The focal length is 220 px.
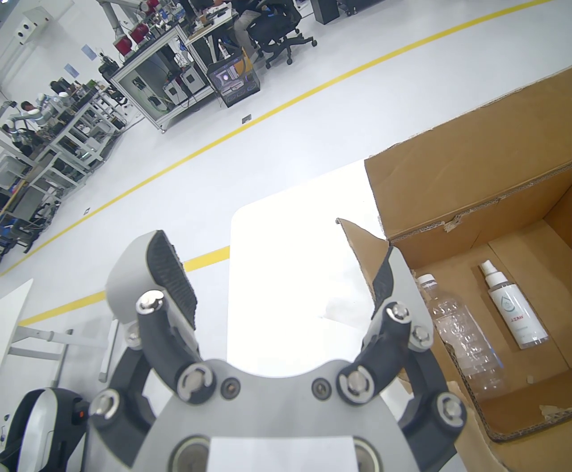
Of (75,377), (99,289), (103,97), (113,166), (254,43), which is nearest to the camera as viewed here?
(75,377)

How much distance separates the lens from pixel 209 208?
179.2cm

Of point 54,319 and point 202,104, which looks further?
point 202,104

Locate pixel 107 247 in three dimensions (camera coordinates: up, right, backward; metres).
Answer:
(-0.098, -1.834, -2.211)

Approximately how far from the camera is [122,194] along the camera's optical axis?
106.67 inches

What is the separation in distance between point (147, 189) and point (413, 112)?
270.7 cm

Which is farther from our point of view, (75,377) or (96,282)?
(96,282)

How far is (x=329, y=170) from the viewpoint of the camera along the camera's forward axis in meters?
1.444

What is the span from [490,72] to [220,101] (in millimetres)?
2790

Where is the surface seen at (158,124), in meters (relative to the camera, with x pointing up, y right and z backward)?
(1.639, -1.723, -2.985)

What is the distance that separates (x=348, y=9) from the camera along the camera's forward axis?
2.508 m

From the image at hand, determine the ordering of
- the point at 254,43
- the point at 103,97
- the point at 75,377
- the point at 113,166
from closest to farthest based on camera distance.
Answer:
the point at 75,377 → the point at 254,43 → the point at 113,166 → the point at 103,97

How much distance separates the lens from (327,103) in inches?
72.03

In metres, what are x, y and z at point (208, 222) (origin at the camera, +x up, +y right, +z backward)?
(0.130, -0.566, -1.712)

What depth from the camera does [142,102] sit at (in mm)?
2826

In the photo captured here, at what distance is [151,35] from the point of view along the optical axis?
2.555m

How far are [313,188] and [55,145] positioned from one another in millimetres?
5217

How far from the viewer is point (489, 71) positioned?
52.10 inches

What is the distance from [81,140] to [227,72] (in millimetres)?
3378

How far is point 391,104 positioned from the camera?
151.8 centimetres

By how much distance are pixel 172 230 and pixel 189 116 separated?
207.6 cm

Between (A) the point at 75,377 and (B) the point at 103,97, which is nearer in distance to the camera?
(A) the point at 75,377

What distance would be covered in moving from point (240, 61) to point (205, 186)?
1.540 metres
